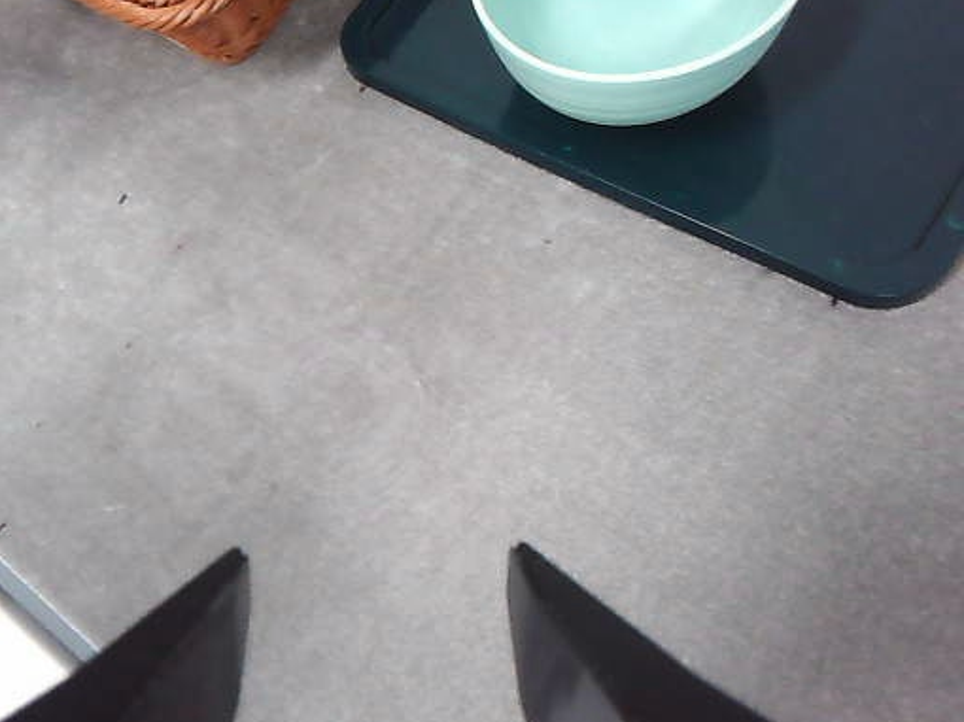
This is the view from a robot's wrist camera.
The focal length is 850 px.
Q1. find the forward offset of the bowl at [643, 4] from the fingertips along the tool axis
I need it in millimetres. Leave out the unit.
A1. 288

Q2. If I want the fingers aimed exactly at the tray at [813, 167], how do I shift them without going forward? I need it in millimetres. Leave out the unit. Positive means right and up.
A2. [+162, +27]

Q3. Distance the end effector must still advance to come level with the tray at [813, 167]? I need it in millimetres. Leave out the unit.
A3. 219

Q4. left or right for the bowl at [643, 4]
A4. right

